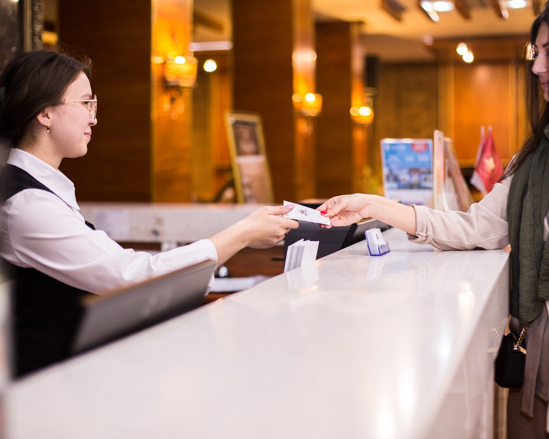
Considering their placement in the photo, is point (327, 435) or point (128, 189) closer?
point (327, 435)

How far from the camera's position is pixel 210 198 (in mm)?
10648

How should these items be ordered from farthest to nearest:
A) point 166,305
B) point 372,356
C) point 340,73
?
1. point 340,73
2. point 166,305
3. point 372,356

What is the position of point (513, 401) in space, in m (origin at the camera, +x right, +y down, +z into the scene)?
(0.66, 0.50, 1.78)

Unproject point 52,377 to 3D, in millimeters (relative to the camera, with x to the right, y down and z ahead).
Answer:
(-256, 182, 743)

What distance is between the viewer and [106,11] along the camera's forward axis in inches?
270

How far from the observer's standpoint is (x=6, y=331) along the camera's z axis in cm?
52

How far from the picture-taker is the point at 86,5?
690 cm

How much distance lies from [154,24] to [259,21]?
258 cm

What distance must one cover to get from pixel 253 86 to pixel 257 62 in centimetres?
32

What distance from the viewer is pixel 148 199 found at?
6695mm

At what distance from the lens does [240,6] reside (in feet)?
29.1

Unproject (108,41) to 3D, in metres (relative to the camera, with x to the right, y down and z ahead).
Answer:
(-1.76, -1.89, 6.82)

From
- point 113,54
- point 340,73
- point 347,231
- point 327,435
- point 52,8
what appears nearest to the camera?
point 327,435

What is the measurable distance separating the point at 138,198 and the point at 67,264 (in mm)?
5300

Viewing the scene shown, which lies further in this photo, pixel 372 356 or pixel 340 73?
pixel 340 73

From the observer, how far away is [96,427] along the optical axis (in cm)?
63

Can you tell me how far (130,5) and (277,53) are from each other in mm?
2645

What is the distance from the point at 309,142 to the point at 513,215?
7.79m

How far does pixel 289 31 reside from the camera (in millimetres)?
8766

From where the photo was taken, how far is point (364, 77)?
45.1 ft

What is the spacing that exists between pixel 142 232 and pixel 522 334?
2.95 metres

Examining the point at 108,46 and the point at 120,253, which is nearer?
the point at 120,253
